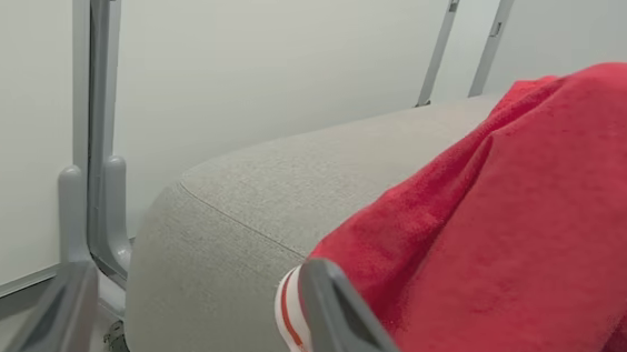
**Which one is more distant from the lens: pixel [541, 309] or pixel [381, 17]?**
Pixel [381, 17].

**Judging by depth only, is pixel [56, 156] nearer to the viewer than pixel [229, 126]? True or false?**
True.

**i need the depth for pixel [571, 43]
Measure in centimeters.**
141.6 centimetres.

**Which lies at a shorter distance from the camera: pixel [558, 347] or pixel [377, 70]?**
Pixel [558, 347].

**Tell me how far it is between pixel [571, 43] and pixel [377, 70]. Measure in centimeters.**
45.2 centimetres.

